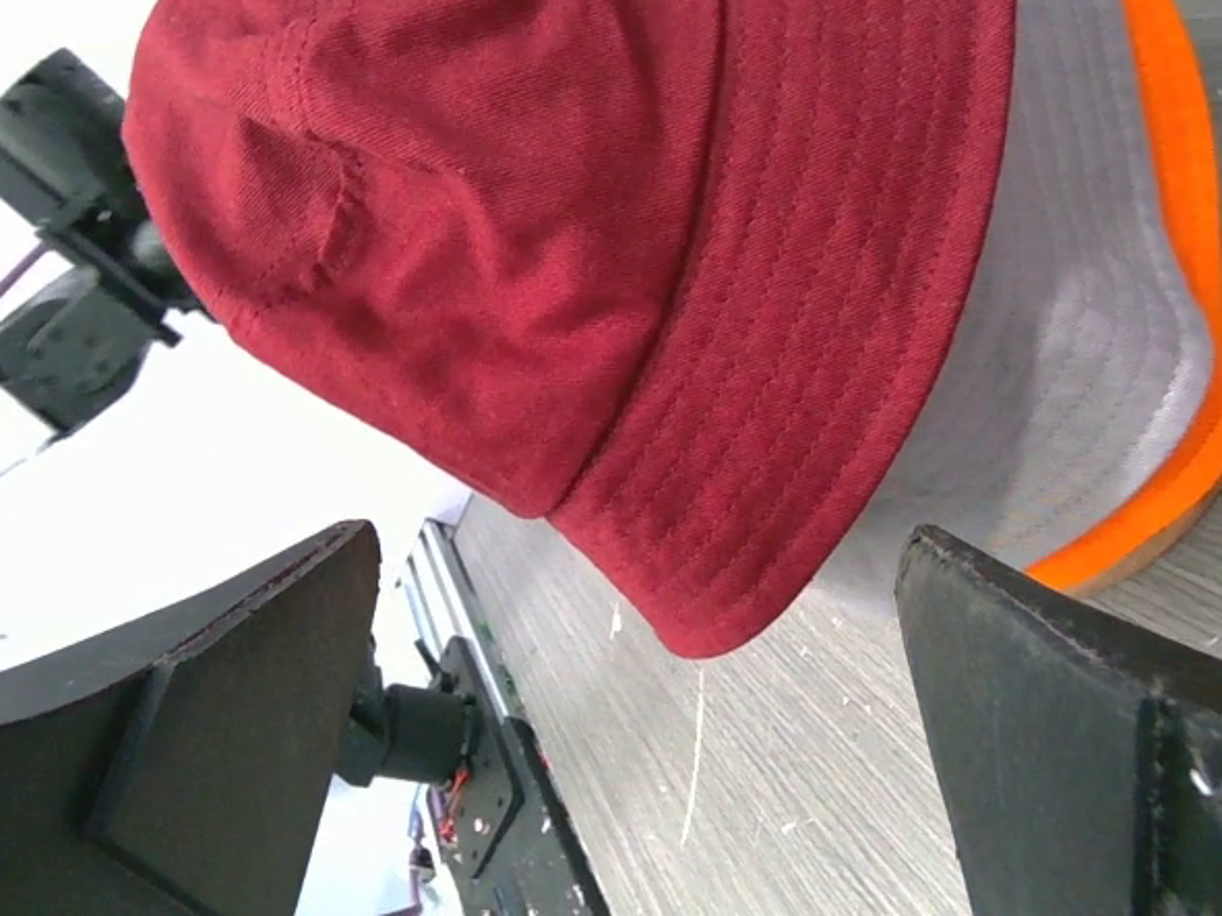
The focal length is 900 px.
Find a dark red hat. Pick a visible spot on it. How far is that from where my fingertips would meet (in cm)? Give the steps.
Where the fingertips would meet: pixel (630, 539), depth ≈ 14.9 cm
Dark red hat: pixel (565, 166), depth ≈ 17.3 cm
Forward = object depth − fingertip depth = 17.3 − 14.9 = 2.4 cm
Right of the fingertips ≈ -1.3 cm
Down from the fingertips ≈ -6.9 cm
Distance = √(forward² + right² + down²) = √(2.4² + (-1.3)² + (-6.9)²) = 7.4 cm
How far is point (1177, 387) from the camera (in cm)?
18.0
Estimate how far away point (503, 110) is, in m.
0.172
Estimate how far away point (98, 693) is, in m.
0.076
